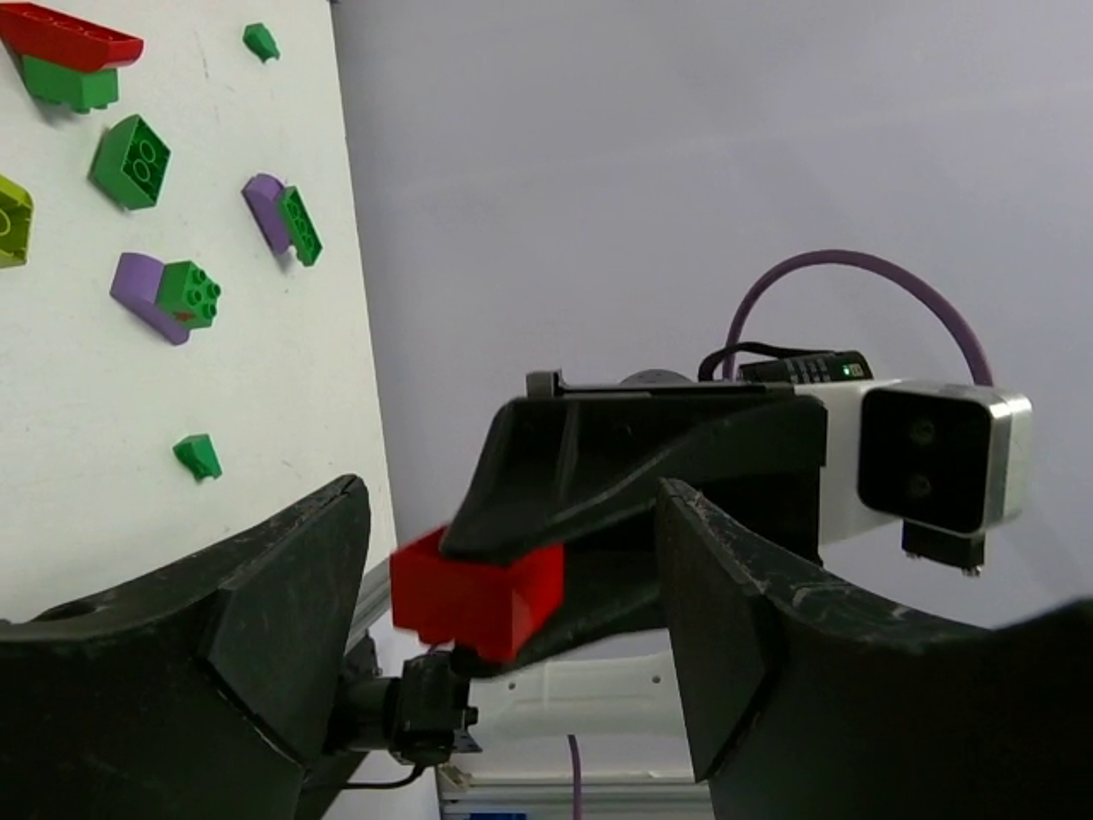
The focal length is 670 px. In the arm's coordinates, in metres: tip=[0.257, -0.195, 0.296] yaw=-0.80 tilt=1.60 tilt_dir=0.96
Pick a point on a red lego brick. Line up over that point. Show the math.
Red lego brick: pixel (484, 607)
Where the gripper would land: left of the picture
Offset right in the picture ≈ 0.019 m
Offset up in the picture ≈ -0.016 m
Picture right, in the arm's axes = (cos(yaw), sin(yaw)) = (cos(-0.80), sin(-0.80)) = (0.697, -0.717)
Picture up, in the arm's axes = (-sin(yaw), cos(yaw)) = (0.717, 0.697)
Move = offset right * picture right + offset up * picture up = 0.019 * (0.697, -0.717) + (-0.016) * (0.717, 0.697) = (0.002, -0.025) m
Goal = tip + move = (0.257, -0.195) + (0.002, -0.025) = (0.259, -0.220) m
Length of the move = sqrt(0.002^2 + (-0.025)^2) = 0.025 m
Lined up to begin with (within 0.02 m)? 0.025 >= 0.02, so no
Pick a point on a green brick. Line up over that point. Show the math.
Green brick: pixel (130, 161)
Where the gripper would land: left of the picture
Offset right in the picture ≈ -0.014 m, after correcting for the viewing angle (in raw pixels, the point is right of the landing spot)
Offset up in the picture ≈ 0.311 m
Picture right, in the arm's axes = (cos(yaw), sin(yaw)) = (cos(-0.80), sin(-0.80)) = (0.697, -0.717)
Picture up, in the arm's axes = (-sin(yaw), cos(yaw)) = (0.717, 0.697)
Move = offset right * picture right + offset up * picture up = -0.014 * (0.697, -0.717) + 0.311 * (0.717, 0.697) = (0.213, 0.227) m
Goal = tip + move = (0.257, -0.195) + (0.213, 0.227) = (0.470, 0.032) m
Length of the move = sqrt(0.213^2 + 0.227^2) = 0.311 m
Lined up to begin with (within 0.02 m)? 0.311 >= 0.02, so no
